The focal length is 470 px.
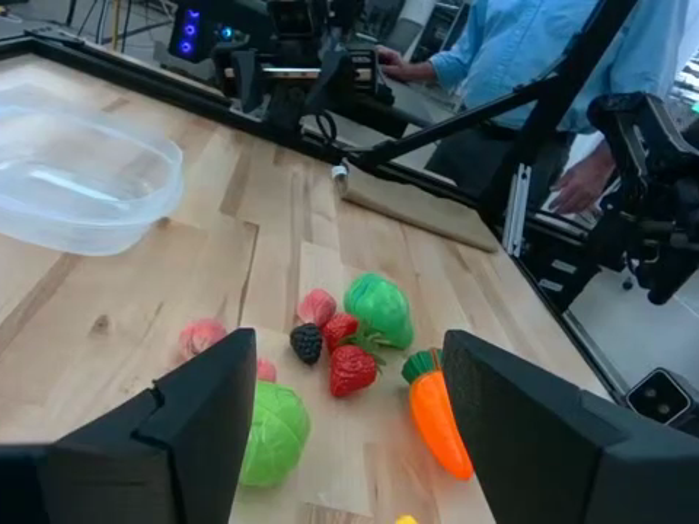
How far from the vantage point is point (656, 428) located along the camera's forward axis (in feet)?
0.22

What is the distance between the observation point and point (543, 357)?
1.553ft

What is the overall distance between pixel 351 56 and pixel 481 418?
1.517 feet

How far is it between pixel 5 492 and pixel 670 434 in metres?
0.07

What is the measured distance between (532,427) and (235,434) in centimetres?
5.0

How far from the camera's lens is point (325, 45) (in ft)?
1.63

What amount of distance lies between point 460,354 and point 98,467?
7.4cm

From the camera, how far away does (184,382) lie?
74mm

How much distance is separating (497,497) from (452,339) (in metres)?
0.03

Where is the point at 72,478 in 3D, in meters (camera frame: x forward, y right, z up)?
(0.036, -0.023, -0.018)

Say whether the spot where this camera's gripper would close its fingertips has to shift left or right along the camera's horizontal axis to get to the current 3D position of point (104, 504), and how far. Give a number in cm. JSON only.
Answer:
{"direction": "left", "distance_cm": 2.3}

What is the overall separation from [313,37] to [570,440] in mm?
502

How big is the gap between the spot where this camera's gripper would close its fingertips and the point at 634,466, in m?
0.06

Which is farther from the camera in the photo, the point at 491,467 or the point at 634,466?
the point at 491,467

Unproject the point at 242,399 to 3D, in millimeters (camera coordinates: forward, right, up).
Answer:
(90, -21, -27)

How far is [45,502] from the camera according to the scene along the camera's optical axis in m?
0.03

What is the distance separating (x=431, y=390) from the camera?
11.58 inches

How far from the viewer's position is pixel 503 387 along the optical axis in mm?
82

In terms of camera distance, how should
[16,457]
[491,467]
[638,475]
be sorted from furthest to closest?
[491,467] → [638,475] → [16,457]

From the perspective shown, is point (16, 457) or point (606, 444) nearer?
point (16, 457)

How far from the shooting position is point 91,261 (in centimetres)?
29.6

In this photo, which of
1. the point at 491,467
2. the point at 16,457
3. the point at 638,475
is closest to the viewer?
the point at 16,457

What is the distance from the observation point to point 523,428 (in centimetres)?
7.6

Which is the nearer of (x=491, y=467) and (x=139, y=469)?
(x=139, y=469)

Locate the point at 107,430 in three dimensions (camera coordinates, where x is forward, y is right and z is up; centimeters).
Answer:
(5.8, -3.2, -2.2)

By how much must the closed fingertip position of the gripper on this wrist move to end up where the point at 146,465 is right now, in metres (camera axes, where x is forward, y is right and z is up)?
(-0.060, -0.023, -0.002)
